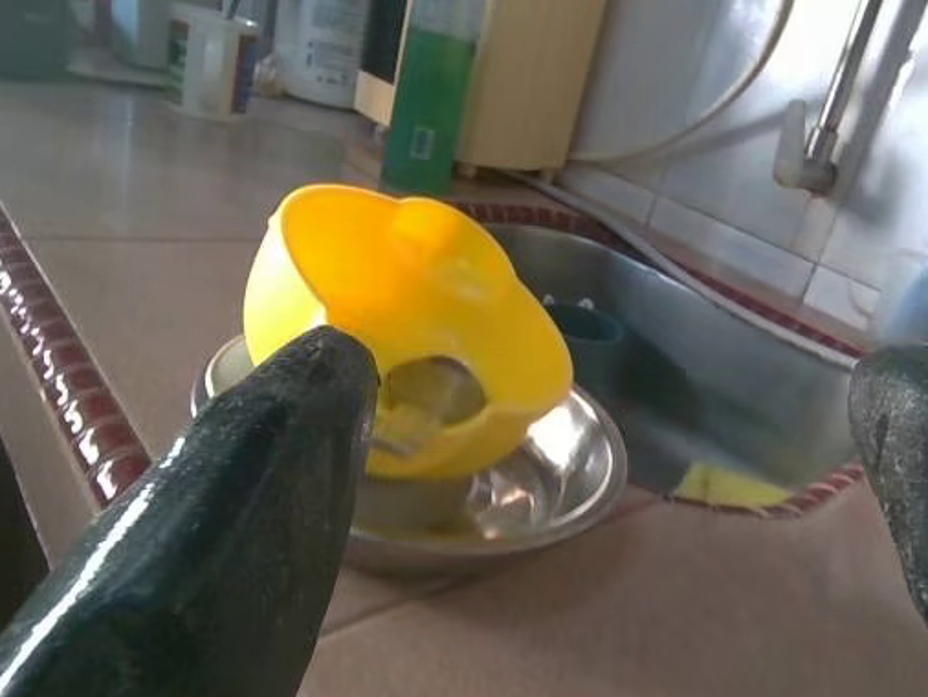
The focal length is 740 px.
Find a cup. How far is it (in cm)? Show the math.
Location: (211, 46)
Edges: (199, 116), (217, 12)
Apparent size = sqrt((217 - 199)**2 + (116 - 12)**2) = 106 px
Real size ~ 9.6 cm
Distance = focal length * real size / apparent size = 740 * 9.6 / 106 = 67.0 cm
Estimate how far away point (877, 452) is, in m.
0.093
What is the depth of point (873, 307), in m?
0.635
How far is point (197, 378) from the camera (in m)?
0.288
